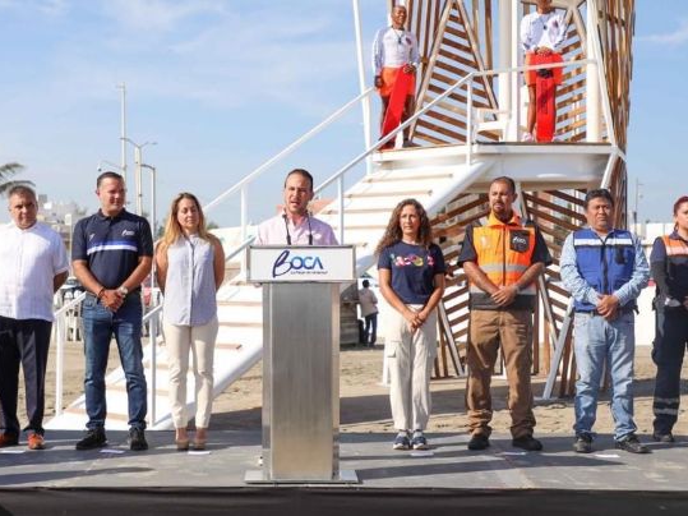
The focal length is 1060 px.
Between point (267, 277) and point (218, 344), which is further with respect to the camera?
point (218, 344)

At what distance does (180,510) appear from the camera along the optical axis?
514cm

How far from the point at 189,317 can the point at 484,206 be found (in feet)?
24.7

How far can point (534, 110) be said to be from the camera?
1123 cm

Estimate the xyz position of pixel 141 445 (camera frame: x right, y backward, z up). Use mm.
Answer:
(-1234, -6418, -1138)

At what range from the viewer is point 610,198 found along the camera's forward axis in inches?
264

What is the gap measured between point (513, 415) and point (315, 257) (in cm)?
199

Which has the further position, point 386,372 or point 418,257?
point 386,372

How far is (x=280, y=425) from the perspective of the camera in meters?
5.32

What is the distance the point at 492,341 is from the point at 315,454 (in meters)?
1.81

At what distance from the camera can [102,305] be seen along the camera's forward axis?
6446 mm

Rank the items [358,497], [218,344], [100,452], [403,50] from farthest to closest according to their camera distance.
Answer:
[403,50] > [218,344] > [100,452] > [358,497]

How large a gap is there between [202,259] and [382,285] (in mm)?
1134

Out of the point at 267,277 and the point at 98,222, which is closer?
the point at 267,277

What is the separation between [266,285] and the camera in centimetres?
542

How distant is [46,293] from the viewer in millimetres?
6490

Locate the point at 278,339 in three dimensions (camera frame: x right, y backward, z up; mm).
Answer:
(-330, -5367, -411)

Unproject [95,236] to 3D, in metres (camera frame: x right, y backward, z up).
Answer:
(-1.54, -6.51, 0.13)

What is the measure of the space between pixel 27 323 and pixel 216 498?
6.58 feet

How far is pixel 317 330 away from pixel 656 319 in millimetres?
3075

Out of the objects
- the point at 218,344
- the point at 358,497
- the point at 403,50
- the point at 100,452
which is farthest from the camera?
the point at 403,50

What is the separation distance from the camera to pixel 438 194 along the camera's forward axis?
1044cm

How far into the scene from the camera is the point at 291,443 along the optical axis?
5323mm
